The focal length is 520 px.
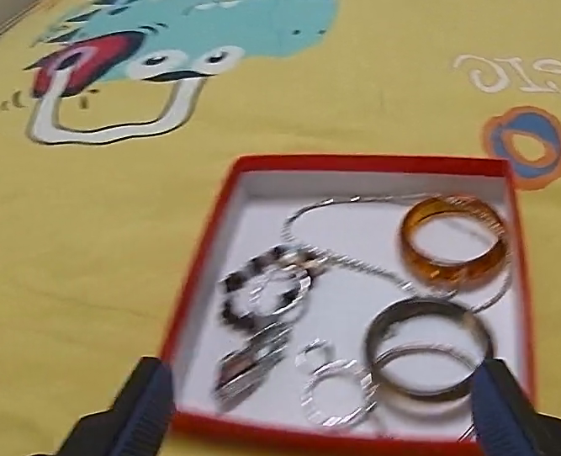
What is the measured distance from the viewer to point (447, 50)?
56.2 centimetres

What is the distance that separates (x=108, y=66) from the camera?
0.663 m

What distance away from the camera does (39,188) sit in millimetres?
484

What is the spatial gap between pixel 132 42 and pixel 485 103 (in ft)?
1.708

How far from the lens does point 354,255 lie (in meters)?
0.351

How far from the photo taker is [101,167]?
0.488m

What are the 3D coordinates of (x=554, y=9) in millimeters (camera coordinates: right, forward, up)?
(408, 655, 334)

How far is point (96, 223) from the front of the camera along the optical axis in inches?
16.77

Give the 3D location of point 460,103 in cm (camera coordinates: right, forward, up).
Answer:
(17.0, 46.4, 11.9)

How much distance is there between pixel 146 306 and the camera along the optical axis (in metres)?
0.353

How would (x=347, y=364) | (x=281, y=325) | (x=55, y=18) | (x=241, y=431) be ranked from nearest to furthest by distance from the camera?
(x=241, y=431), (x=347, y=364), (x=281, y=325), (x=55, y=18)

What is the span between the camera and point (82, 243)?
16.24 inches

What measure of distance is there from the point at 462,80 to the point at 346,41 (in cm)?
17.2

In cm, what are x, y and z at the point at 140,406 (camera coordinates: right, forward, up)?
(-2.8, 9.5, -3.5)

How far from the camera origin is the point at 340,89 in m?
0.510

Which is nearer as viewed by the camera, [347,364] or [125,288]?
[347,364]

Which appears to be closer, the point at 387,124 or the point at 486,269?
the point at 486,269

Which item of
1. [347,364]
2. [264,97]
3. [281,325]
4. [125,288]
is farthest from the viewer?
[264,97]

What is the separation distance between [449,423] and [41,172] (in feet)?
1.501

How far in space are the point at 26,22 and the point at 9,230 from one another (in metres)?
0.833

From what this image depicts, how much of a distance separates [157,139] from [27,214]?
149 millimetres

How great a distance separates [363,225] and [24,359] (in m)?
0.268
